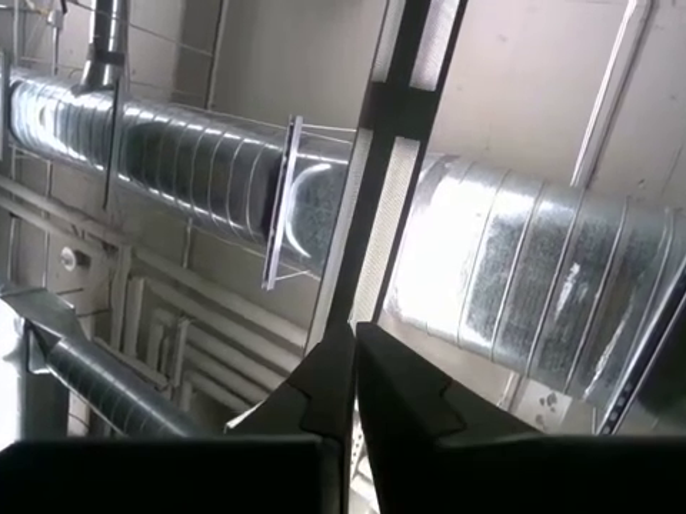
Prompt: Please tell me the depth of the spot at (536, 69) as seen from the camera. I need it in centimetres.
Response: 168.1

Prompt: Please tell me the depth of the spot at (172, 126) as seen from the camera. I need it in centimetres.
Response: 204.7

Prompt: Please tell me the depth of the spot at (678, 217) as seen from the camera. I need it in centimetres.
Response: 128.8

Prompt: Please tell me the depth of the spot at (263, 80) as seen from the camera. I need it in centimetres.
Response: 221.5

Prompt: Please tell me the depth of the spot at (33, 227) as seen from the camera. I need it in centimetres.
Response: 315.3

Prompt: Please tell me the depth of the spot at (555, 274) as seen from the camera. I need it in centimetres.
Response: 135.6

